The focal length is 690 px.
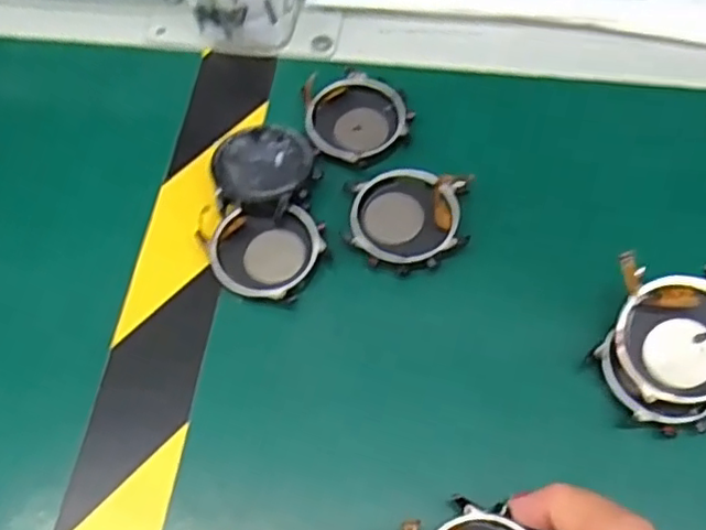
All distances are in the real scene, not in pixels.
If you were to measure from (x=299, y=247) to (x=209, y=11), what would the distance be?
126 millimetres

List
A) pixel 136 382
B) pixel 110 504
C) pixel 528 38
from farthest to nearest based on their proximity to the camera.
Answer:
pixel 528 38 > pixel 136 382 > pixel 110 504

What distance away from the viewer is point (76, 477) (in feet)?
0.864

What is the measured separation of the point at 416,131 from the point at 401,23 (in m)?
0.074

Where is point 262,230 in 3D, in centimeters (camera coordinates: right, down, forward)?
(-3.8, -1.5, 29.4)

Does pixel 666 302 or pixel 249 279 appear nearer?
pixel 666 302

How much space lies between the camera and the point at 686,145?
0.313m

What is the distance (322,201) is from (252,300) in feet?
0.172

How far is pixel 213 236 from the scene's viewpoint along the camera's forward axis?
0.957ft

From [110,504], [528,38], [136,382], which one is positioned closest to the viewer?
[110,504]

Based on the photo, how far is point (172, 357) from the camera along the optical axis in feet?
0.964

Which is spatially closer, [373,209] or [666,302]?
[666,302]

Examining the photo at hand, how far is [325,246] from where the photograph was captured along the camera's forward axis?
0.288 metres

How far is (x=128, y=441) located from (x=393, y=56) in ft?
0.713

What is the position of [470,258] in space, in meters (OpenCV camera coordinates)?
(0.051, -0.003, 0.299)

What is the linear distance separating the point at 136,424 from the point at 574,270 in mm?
195

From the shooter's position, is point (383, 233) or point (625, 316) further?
point (383, 233)

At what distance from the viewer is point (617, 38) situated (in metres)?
0.340

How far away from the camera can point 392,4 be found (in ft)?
1.173

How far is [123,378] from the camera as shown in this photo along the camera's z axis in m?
0.281

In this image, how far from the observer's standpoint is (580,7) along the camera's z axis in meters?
0.346

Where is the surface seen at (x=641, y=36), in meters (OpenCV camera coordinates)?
(0.141, -0.112, 0.339)

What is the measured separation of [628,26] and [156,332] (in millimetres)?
267
